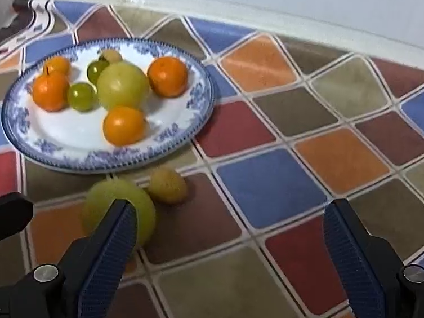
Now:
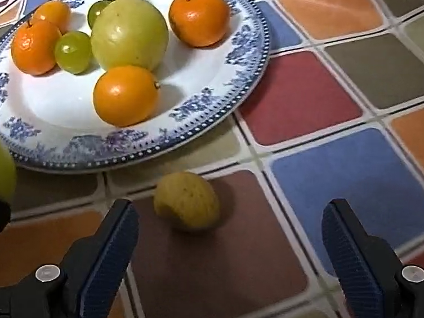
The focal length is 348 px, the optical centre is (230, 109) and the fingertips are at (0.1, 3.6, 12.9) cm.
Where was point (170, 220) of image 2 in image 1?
[159, 198]
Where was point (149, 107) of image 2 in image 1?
[140, 134]
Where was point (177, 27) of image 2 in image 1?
[153, 83]
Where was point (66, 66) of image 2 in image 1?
[75, 106]
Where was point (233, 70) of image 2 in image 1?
[191, 112]
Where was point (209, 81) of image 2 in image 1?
[176, 119]
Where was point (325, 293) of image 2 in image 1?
[252, 238]
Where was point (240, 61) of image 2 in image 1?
[196, 106]
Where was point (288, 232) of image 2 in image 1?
[228, 205]
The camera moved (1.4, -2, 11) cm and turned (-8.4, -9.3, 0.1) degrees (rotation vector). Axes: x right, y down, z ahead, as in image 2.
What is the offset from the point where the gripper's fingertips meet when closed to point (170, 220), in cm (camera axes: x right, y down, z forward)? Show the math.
Same point in image 1: (159, 198)
Lens distortion: small
Without the rotation = (159, 198) rotated by (8.4, 9.3, -0.1) degrees = (218, 144)
Disparity in y = 144 - 220 = -76 px
Pixels from centre = 144 - 109 = 35 px
Depth = (focal length × move down - pixels from centre × move ahead) / disparity = (348 × (-2) - 35 × 11) / (-76) = (-696 - 385) / (-76) = -1081 / (-76) = 14.2 cm
Right of the camera ≈ -2.6 cm
Down from the camera ≈ 4.7 cm
Offset = (right, down, depth) - fingertips = (-2.6, 4.7, 14.2) - (0.1, 3.6, 12.9) = (-2.7, 1.1, 1.3) cm
Would closing now pinch that exact spot? maybe
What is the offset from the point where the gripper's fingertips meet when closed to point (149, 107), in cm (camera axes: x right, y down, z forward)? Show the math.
Same point in image 1: (140, 134)
Lens distortion: small
Without the rotation = (140, 134) rotated by (8.4, 9.3, -0.1) degrees = (198, 83)
Disparity in x = 198 - 149 = 49 px
Pixels from centre = 198 - 230 = -32 px
Depth = (focal length × move right - pixels from centre × move ahead) / disparity = (348 × 1.4 - (-32) × 11) / 49 = (487.2 - (-352)) / 49 = 839.2 / 49 = 17.1 cm
Right of the camera = (x - centre x) × depth / focal length = (149 - 230) × 17.1 / 348 = -4.0 cm
Down from the camera = (y - centre y) × depth / focal length = (107 - 109) × 17.1 / 348 = -0.1 cm
Offset = (right, down, depth) - fingertips = (-4.0, -0.1, 17.1) - (0.1, 3.6, 12.9) = (-4.1, -3.7, 4.2) cm
Would closing now pinch that exact spot? no
